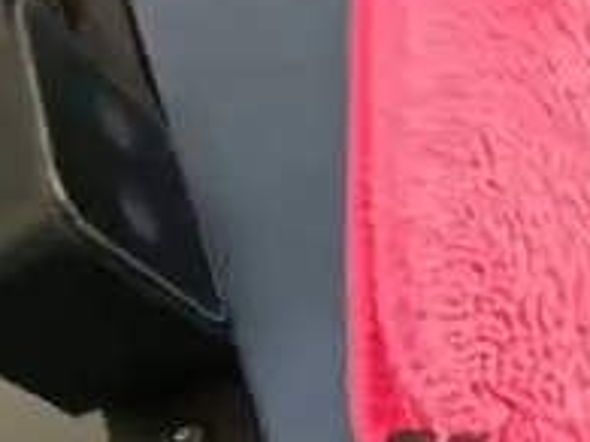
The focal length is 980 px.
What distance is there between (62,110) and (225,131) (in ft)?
0.185

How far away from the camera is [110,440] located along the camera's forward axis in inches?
6.39

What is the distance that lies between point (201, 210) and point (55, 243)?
60mm

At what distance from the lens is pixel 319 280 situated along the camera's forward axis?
168mm

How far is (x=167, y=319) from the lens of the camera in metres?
0.143

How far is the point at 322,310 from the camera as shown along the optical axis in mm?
165

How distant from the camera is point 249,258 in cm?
17.5

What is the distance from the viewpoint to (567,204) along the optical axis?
0.149 m

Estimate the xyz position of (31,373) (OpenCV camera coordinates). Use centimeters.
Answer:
(-3.8, 2.2, 14.1)

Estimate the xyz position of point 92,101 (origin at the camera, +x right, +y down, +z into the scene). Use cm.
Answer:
(-3.0, -1.8, 15.1)

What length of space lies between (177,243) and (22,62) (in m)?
0.036

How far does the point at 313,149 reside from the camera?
18.2 cm

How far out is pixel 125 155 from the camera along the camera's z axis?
15.3 centimetres

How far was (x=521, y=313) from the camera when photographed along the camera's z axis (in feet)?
0.469

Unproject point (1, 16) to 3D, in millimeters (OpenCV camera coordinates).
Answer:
(-41, -29, 143)
